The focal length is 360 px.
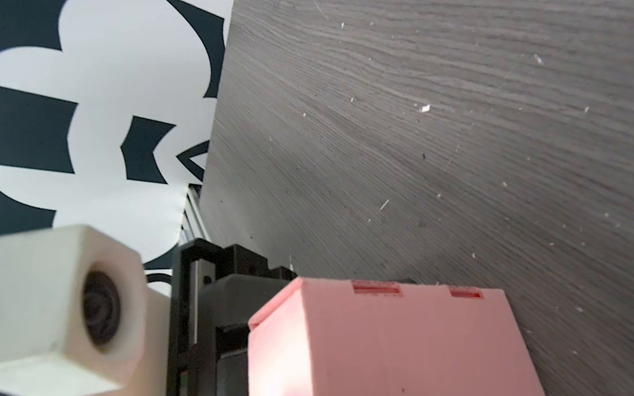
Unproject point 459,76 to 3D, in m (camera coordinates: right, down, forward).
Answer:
(0.072, -0.057, 0.180)

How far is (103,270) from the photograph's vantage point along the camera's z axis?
0.106 meters

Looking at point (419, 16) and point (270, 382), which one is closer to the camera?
point (270, 382)

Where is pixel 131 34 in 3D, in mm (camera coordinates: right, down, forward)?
(-252, -209, 547)

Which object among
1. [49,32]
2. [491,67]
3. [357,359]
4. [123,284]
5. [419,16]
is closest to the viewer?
[357,359]

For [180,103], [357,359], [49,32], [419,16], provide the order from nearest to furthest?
[357,359], [419,16], [49,32], [180,103]

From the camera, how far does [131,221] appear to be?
25.36 inches

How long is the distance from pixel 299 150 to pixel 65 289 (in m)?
0.242

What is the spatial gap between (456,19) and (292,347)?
0.171 m

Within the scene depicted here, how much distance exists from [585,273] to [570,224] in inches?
0.70

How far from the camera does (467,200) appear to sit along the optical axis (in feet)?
0.550

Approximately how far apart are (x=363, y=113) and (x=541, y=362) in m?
0.173

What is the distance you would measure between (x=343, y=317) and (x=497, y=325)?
0.073 metres

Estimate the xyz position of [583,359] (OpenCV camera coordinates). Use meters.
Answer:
(0.098, 0.055, 0.116)

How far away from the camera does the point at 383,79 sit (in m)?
0.231

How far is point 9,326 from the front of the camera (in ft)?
0.268

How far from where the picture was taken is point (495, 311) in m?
0.134

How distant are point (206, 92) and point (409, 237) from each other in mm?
506

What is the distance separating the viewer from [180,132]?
62.3 centimetres

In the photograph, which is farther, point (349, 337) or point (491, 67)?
point (491, 67)

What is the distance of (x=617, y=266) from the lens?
11.2 centimetres

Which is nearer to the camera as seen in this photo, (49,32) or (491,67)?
(491,67)

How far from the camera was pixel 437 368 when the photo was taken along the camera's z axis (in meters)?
0.105
